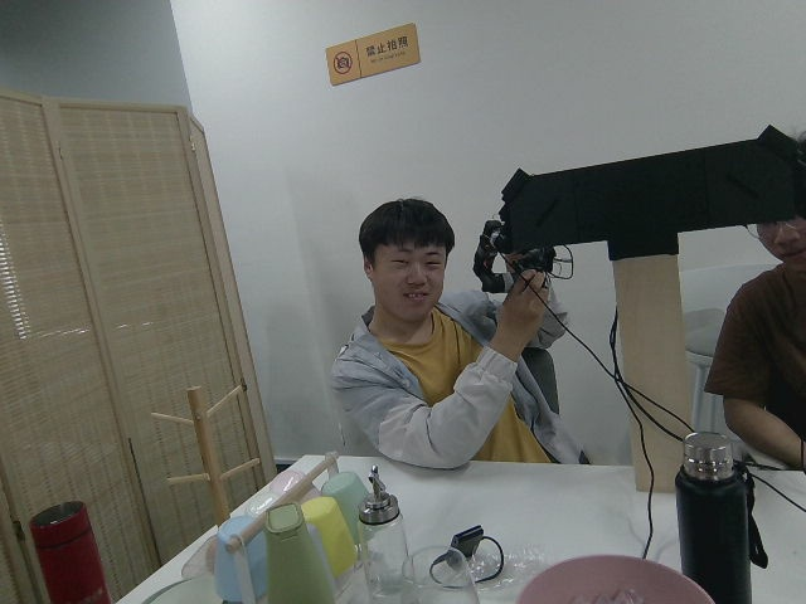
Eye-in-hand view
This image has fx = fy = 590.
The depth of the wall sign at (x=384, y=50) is 2.31 m.
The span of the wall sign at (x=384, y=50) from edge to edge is 0.15 m.
